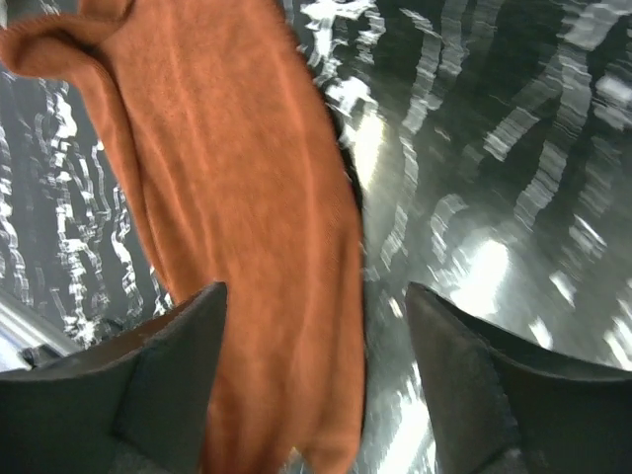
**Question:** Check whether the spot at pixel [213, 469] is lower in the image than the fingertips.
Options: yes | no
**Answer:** yes

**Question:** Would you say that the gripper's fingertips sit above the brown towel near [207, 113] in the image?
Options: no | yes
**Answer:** no

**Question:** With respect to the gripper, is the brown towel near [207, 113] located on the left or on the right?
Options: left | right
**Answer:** left

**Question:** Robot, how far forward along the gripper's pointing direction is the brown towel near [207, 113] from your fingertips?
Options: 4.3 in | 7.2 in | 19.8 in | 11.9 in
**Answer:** 7.2 in

